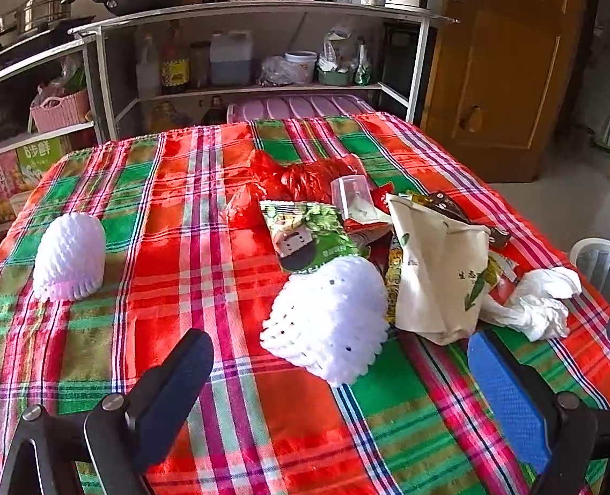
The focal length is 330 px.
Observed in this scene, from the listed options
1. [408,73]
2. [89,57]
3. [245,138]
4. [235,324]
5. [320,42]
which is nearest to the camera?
[235,324]

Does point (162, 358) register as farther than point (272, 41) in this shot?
No

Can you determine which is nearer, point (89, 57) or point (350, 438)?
point (350, 438)

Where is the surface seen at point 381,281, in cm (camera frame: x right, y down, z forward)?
(4.5, 2.0, 19.1)

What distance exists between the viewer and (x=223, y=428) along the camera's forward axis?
0.508ft

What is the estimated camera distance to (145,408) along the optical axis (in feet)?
0.225

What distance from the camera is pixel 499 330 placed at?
0.664 ft

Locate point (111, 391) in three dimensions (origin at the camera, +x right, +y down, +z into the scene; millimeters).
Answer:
(-124, 90, 167)

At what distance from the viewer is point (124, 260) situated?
251mm

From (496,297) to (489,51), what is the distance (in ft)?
4.123

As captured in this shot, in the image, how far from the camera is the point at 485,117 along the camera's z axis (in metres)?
1.181

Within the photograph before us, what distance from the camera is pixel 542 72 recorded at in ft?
3.425

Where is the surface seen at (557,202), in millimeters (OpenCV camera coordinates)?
(1323, -234, 1361)

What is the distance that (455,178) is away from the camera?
0.367 m

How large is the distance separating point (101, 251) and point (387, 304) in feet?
0.689

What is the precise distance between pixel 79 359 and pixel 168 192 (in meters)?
0.201

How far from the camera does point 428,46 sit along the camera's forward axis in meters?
1.023

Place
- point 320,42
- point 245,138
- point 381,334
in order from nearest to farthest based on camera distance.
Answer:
point 381,334 → point 245,138 → point 320,42

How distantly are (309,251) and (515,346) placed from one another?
16.1 cm

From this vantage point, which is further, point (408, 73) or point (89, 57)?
point (408, 73)

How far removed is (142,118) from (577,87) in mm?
3333

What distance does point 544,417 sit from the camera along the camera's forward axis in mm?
55

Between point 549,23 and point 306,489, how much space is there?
167.5 centimetres
